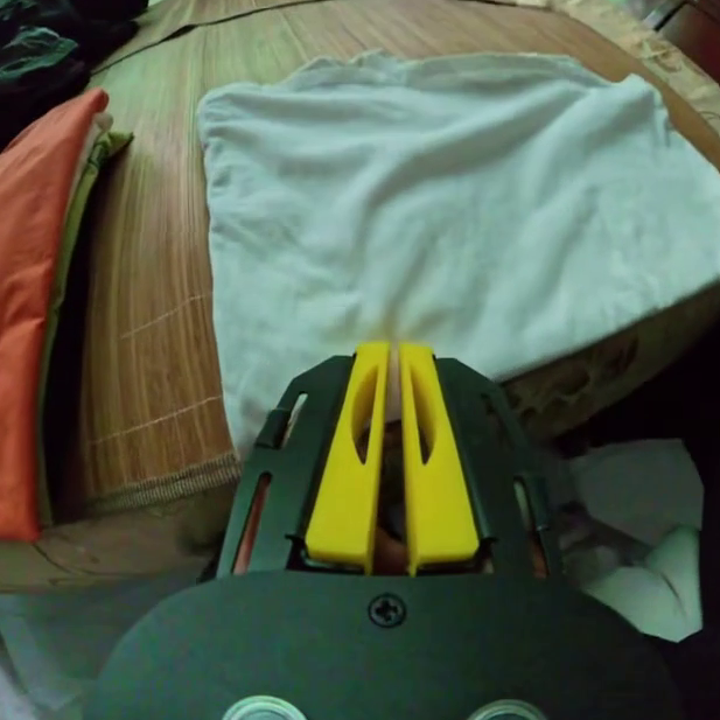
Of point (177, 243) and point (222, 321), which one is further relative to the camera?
point (177, 243)

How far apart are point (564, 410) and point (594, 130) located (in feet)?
1.26

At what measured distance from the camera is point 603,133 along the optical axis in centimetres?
30.5

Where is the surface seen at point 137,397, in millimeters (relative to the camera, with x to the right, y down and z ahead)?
(-169, 28, 218)

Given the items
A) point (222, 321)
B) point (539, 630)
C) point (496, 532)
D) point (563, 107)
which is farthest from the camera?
point (563, 107)

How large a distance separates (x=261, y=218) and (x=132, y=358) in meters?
0.15

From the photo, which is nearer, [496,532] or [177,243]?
[496,532]

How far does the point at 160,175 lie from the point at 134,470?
0.29 metres

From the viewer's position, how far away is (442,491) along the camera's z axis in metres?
0.07

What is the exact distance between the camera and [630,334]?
0.23 metres

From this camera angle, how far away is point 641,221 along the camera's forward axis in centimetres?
25.1

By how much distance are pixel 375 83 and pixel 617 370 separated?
0.43 metres

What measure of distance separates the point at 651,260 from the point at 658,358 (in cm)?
11.3

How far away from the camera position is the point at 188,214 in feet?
0.87

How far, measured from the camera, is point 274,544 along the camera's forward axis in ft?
0.20

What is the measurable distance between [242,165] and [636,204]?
0.41 meters

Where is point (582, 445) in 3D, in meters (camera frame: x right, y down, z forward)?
(0.590, 0.231, 0.736)

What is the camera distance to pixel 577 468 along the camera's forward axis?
0.80 m

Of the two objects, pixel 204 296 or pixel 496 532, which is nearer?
pixel 496 532

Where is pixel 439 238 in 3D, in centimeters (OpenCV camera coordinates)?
(6.2, -9.7, 24.6)

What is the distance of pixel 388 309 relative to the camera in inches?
8.86

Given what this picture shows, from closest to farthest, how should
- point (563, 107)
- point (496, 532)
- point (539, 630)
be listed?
1. point (539, 630)
2. point (496, 532)
3. point (563, 107)

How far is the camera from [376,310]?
0.739 feet
